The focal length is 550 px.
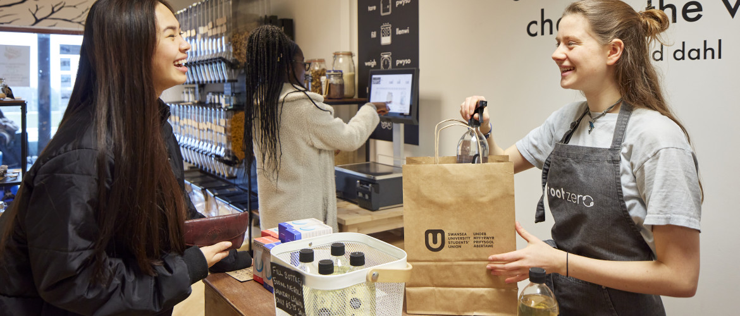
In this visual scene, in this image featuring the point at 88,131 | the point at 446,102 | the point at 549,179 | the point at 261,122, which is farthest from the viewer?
the point at 446,102

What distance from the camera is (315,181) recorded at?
287 centimetres

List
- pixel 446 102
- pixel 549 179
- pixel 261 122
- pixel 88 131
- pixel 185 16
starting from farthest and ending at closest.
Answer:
pixel 185 16 > pixel 446 102 > pixel 261 122 > pixel 549 179 > pixel 88 131

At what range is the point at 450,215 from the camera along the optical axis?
123 centimetres

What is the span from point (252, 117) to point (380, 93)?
96 cm

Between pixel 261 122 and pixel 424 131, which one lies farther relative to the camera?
pixel 424 131

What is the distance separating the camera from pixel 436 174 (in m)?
1.22

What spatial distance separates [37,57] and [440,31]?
4.48 metres

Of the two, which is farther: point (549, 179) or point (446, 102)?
point (446, 102)

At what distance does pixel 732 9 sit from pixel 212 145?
12.5 ft

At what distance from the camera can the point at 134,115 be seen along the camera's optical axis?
1.20 m

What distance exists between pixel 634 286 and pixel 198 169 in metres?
4.93

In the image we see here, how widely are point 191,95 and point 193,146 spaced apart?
0.72m

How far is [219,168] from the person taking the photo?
4.67m

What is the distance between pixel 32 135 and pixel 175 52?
540cm

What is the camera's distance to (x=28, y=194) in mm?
1141

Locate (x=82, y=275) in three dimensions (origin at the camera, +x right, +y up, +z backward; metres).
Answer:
(-0.59, -0.24, -1.11)

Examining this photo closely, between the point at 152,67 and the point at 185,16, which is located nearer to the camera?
the point at 152,67

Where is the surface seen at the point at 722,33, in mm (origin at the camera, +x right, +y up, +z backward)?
(1361, 480, -2105)

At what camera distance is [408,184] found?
1.24 meters

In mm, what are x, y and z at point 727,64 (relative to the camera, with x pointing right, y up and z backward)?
(1377, 360, -2104)

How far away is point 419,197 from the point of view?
1.24 meters

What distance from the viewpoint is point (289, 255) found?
53.0 inches
